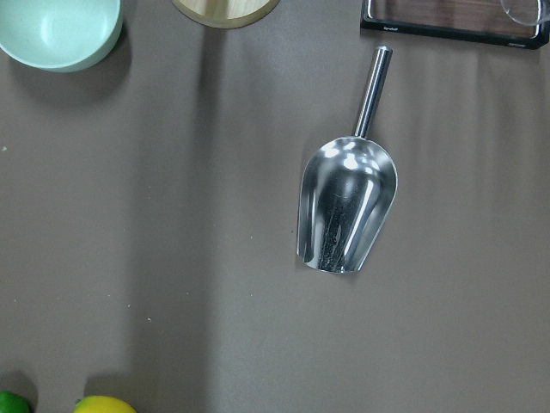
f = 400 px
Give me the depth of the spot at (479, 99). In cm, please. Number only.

46.1

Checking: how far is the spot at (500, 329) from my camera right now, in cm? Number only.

44.9

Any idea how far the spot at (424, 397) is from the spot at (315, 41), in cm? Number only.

42.1

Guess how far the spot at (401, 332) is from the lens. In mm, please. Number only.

445

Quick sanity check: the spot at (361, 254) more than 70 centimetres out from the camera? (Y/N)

N

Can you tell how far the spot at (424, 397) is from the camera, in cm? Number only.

44.3

